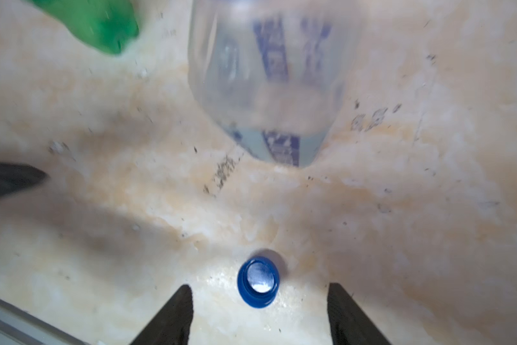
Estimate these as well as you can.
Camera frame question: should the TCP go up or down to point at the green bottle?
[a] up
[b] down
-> [a] up
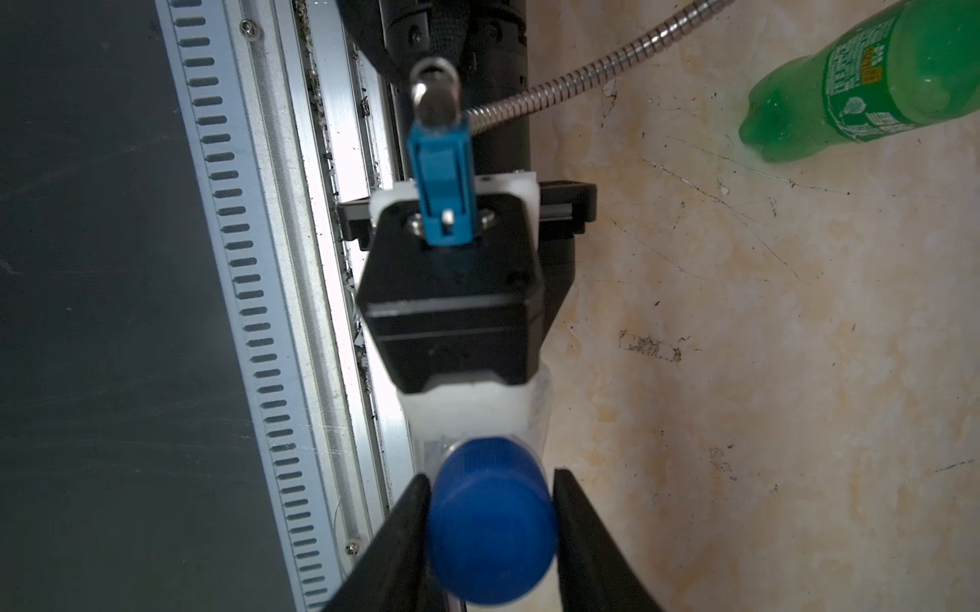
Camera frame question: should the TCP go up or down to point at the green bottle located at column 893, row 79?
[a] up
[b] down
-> [a] up
